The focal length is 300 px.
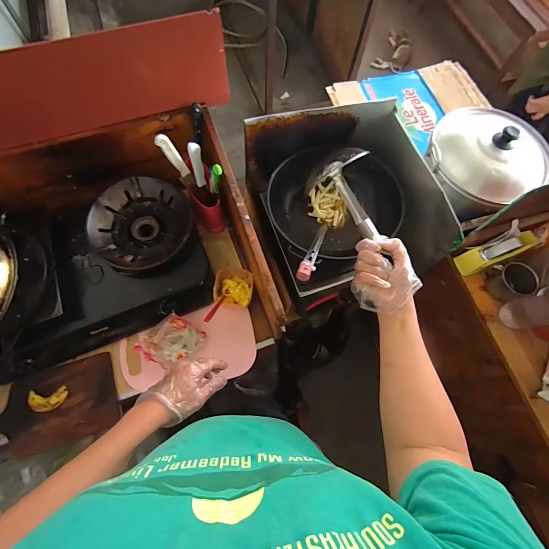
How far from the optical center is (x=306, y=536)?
0.668ft

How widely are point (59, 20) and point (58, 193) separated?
2.072 metres

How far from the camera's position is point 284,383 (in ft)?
3.612

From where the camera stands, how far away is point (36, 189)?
2.388ft

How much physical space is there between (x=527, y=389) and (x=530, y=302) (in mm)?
209

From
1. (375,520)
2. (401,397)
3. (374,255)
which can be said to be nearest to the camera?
(375,520)

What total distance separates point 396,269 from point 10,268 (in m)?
0.755

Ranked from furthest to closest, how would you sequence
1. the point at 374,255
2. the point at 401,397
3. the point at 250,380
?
the point at 250,380
the point at 374,255
the point at 401,397

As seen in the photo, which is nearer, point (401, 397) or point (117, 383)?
point (401, 397)

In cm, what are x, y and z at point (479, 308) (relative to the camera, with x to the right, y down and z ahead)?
(53.3, 8.8, 77.8)

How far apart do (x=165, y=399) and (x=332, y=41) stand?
7.799 ft

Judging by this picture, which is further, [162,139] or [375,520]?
[162,139]

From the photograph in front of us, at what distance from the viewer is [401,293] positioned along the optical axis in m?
0.490

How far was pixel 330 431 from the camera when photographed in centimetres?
136.1

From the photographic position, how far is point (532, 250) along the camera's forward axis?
2.564 feet

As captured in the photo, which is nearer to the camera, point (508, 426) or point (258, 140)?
point (258, 140)

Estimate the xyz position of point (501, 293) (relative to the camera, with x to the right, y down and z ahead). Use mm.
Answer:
(595, 50, 784)

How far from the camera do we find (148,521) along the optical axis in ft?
0.757

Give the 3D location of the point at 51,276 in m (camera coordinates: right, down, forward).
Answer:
(-0.493, 0.004, 0.663)

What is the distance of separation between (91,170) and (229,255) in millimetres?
438

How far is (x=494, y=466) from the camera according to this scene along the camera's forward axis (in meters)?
0.897

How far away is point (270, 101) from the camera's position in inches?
72.89

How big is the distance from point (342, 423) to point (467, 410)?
0.544 meters
